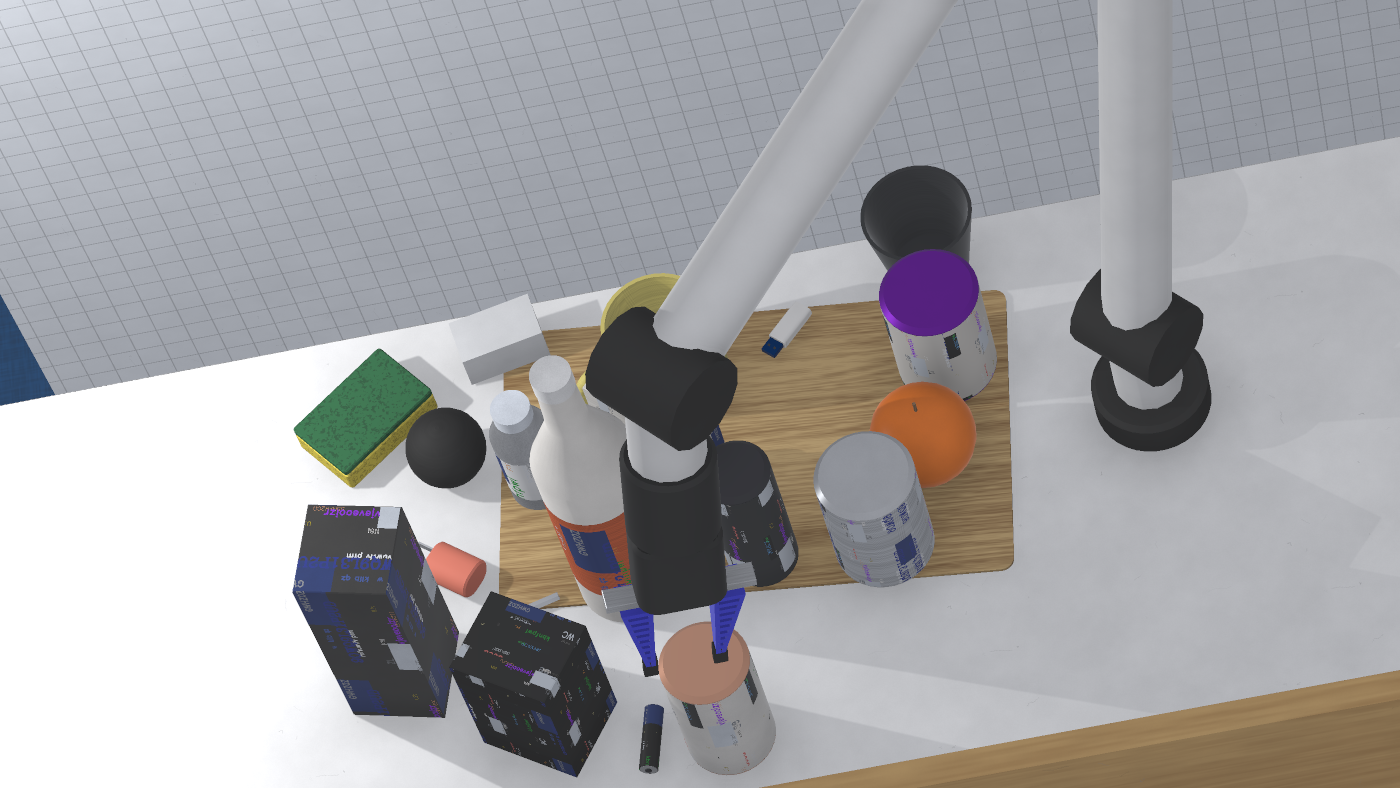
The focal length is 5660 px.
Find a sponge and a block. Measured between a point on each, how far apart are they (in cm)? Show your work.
Sponge: at (364, 417), depth ≈ 427.5 cm
Block: at (499, 339), depth ≈ 427.7 cm
Gap in the image plane ≈ 11.8 cm
Depth gap = 427.7 - 427.5 = 0.2 cm
Straight-line distance = √(gap in the image plane² + depth gap²) = √(11.8² + 0.2²) = 11.8 cm
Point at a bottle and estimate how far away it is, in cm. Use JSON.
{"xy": [581, 481], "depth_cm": 400.6}
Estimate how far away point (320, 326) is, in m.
4.938
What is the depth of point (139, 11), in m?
4.511
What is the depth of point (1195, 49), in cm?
472.6
